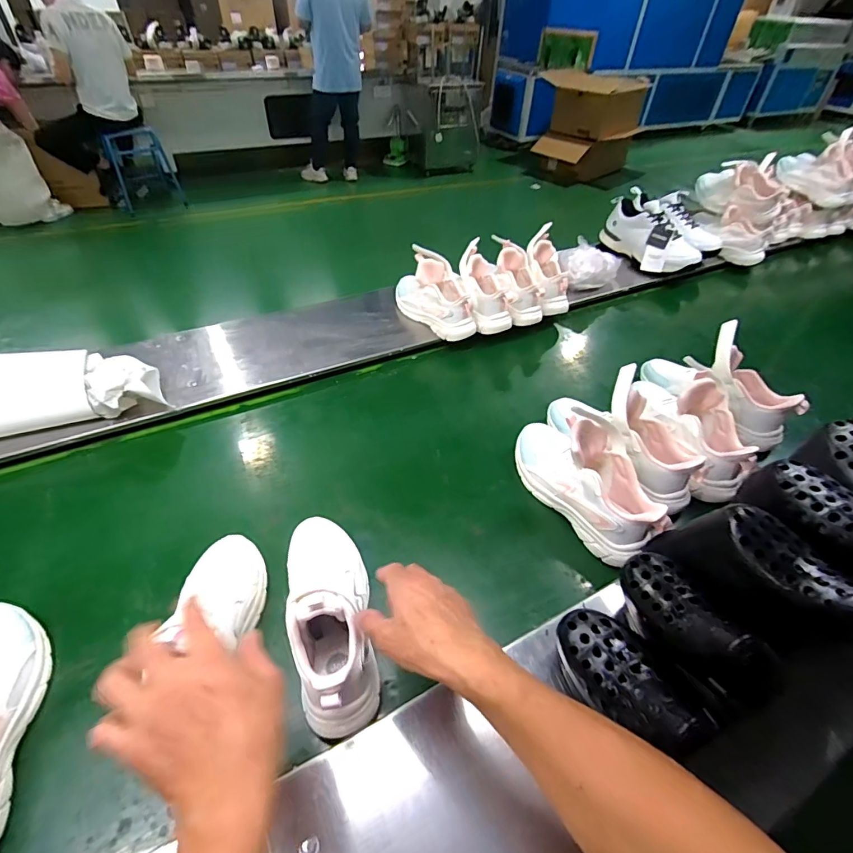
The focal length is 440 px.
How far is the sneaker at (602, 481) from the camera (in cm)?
63.6
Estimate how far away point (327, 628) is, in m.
0.46
